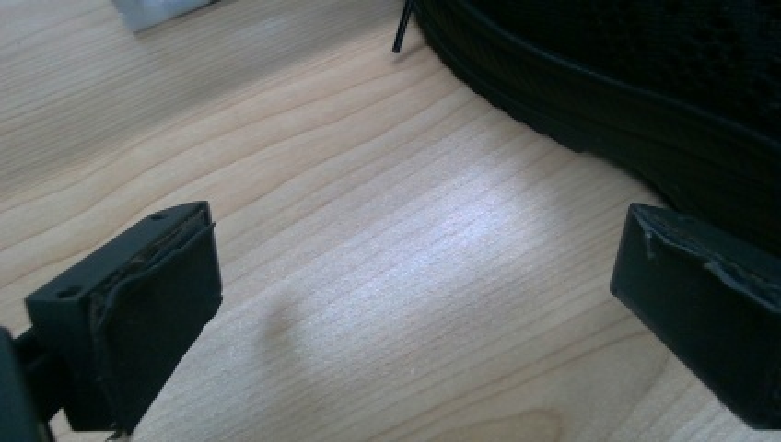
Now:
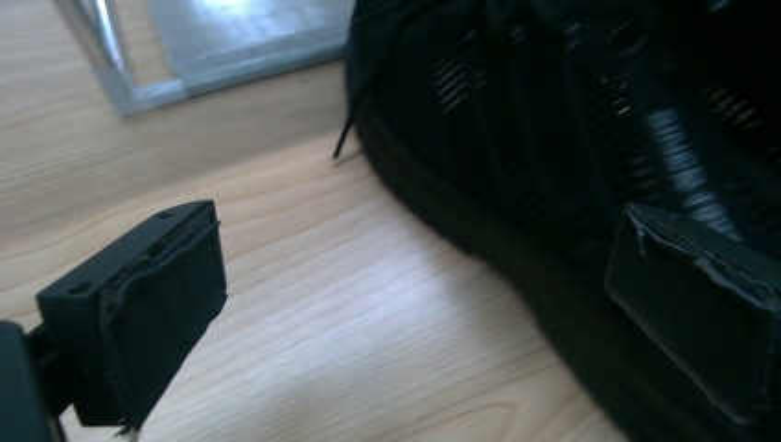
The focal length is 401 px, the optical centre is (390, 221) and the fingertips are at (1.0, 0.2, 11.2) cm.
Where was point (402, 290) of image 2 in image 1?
[504, 200]
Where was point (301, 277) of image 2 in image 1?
[375, 193]
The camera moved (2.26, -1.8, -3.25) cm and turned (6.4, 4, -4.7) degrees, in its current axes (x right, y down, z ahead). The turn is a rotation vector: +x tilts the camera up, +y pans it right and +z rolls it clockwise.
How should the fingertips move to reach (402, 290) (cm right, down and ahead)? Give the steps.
Match in image 1: (504, 200)
Lens distortion: small
With the camera's turn undone = (504, 200) rotated by (-6.4, -4, 4.7) degrees = (474, 253)
Shift in x = 474 - 402 = 72 px
Pixels from centre = 474 - 390 = 84 px
Depth = (focal length * move right - pixels from centre * move ahead) / shift = (401 * 2.26 - 84 * (-3.25)) / 72 = (906.26 - (-273)) / 72 = 1179.26 / 72 = 16.4 cm
Right of the camera = (x - centre x) * depth / focal length = (402 - 390) * 16.4 / 401 = 0.5 cm
Down from the camera = (y - centre y) * depth / focal length = (290 - 221) * 16.4 / 401 = 2.8 cm
From the fingertips = (right, down, depth) - fingertips = (0.5, 2.8, 16.4) - (1.0, 0.2, 11.2) = (-0.5, 2.6, 5.2) cm
Between the fingers? no
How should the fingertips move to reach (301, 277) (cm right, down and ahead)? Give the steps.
Match in image 1: (375, 193)
Lens distortion: small
With the camera's turn undone = (375, 193) rotated by (-6.4, -4, 4.7) degrees = (347, 235)
Shift in x = 347 - 301 = 46 px
Pixels from centre = 347 - 390 = -43 px
Depth = (focal length * move right - pixels from centre * move ahead) / shift = (401 * 2.26 - (-43) * (-3.25)) / 46 = (906.26 - 139.75) / 46 = 766.51 / 46 = 16.7 cm
Right of the camera = (x - centre x) * depth / focal length = (301 - 390) * 16.7 / 401 = -3.7 cm
Down from the camera = (y - centre y) * depth / focal length = (277 - 221) * 16.7 / 401 = 2.3 cm
From the fingertips = (right, down, depth) - fingertips = (-3.7, 2.3, 16.7) - (1.0, 0.2, 11.2) = (-4.7, 2.1, 5.5) cm
Between the fingers? no
